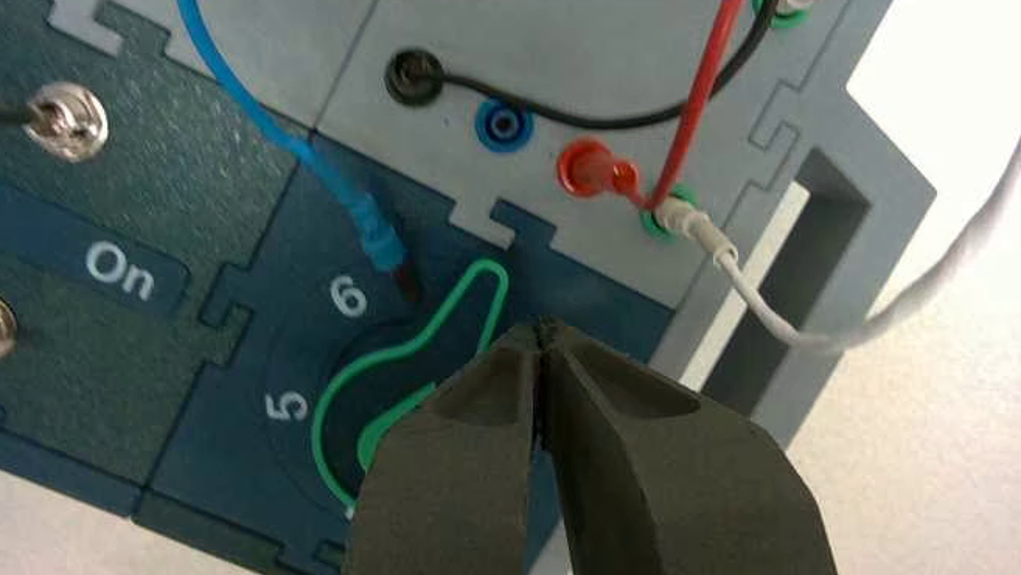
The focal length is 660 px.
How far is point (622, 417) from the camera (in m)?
0.084
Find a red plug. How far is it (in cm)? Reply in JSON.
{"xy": [591, 171], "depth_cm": 15.0}
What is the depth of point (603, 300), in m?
0.164
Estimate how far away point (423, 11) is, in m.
0.149
